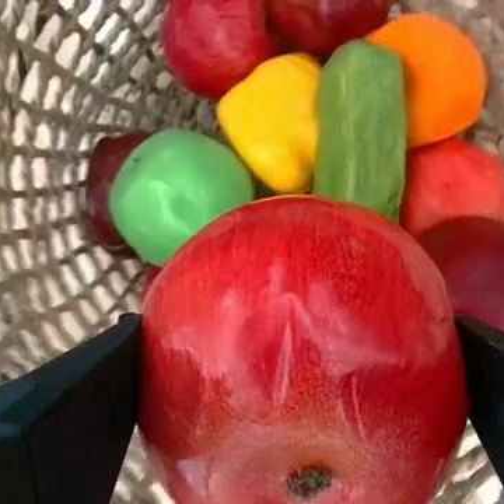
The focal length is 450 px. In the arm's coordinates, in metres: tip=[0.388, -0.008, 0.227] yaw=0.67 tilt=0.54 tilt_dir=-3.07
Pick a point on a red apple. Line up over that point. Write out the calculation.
Red apple: at (303, 408)
Going straight down, the gripper lands at: (305, 331)
Offset right in the image ~ 0.011 m
Offset up in the image ~ -0.007 m
Image right, in the arm's axes = (cos(yaw), sin(yaw)) = (cos(0.67), sin(0.67)) = (0.784, 0.621)
Image up, in the arm's axes = (-sin(yaw), cos(yaw)) = (-0.621, 0.784)
Move = offset right * image right + offset up * image up = 0.011 * (0.784, 0.621) + (-0.007) * (-0.621, 0.784) = (0.013, 0.001) m
Target = tip + move = (0.388, -0.008) + (0.013, 0.001) = (0.401, -0.007) m
Distance to move = sqrt(0.013**2 + 0.001**2) = 0.013 m
Lined up before the move (within 0.02 m)? 0.013 < 0.02, so yes
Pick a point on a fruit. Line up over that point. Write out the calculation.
Fruit: at (462, 182)
Going straight down, the gripper lands at: (305, 331)
Offset right in the image ~ 0.027 m
Offset up in the image ~ 0.047 m
Image right, in the arm's axes = (cos(yaw), sin(yaw)) = (cos(0.67), sin(0.67)) = (0.784, 0.621)
Image up, in the arm's axes = (-sin(yaw), cos(yaw)) = (-0.621, 0.784)
Move = offset right * image right + offset up * image up = 0.027 * (0.784, 0.621) + 0.047 * (-0.621, 0.784) = (-0.008, 0.054) m
Target = tip + move = (0.388, -0.008) + (-0.008, 0.054) = (0.380, 0.046) m
Distance to move = sqrt((-0.008)**2 + 0.054**2) = 0.055 m
Lined up before the move (within 0.02 m)? 0.055 >= 0.02, so no
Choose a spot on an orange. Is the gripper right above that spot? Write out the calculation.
Orange: at (447, 81)
Going straight down, the gripper lands at: (305, 331)
Offset right in the image ~ 0.019 m
Offset up in the image ~ 0.098 m
Image right, in the arm's axes = (cos(yaw), sin(yaw)) = (cos(0.67), sin(0.67)) = (0.784, 0.621)
Image up, in the arm's axes = (-sin(yaw), cos(yaw)) = (-0.621, 0.784)
Move = offset right * image right + offset up * image up = 0.019 * (0.784, 0.621) + 0.098 * (-0.621, 0.784) = (-0.046, 0.089) m
Target = tip + move = (0.388, -0.008) + (-0.046, 0.089) = (0.342, 0.081) m
Distance to move = sqrt((-0.046)**2 + 0.089**2) = 0.100 m
Lined up (within 0.02 m)? 0.100 >= 0.02, so no
